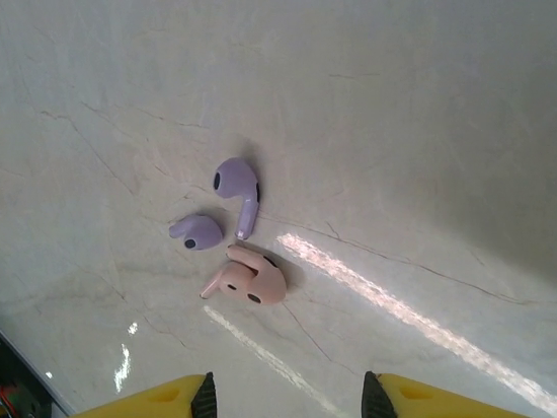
Is the pink earbud seen at (251,283) within a 2 in straight-line reach from the fingertips of the gripper? Answer yes or no.
Answer:
No.
Which direction on screen, down or up, brings the lilac earbud seen at (238,185) to the pink earbud seen at (251,283)?
Answer:
Down.
gripper moves left: farther from the lilac earbud seen at (238,185)? Answer yes or no.
Answer:
No.
